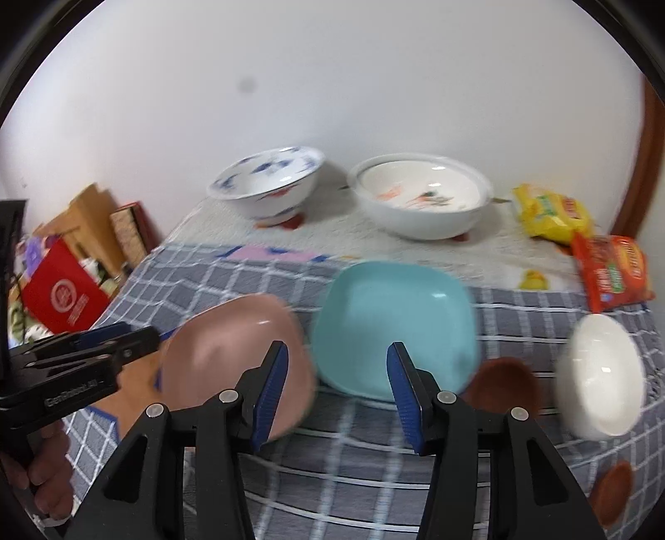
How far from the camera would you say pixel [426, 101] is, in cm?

That's 31.6cm.

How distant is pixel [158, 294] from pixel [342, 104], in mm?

407mm or so.

